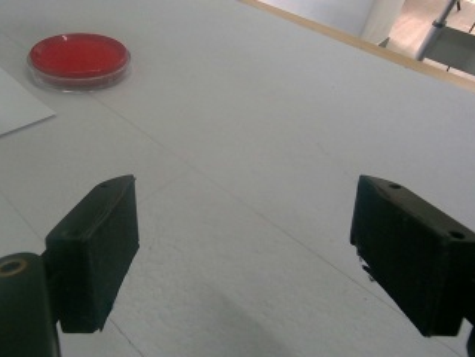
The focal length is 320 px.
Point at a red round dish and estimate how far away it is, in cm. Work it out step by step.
Position in the image: (77, 61)
Endpoints: (28, 61), (128, 61)
Apparent size = 128 - 28 = 100 px
Physical size ≈ 7.4 cm
Depth = focal length * physical size / apparent size = 320 * 7.4 / 100 = 23.7 cm
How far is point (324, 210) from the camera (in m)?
0.191
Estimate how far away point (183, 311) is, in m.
0.138
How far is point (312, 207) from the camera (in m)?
0.191
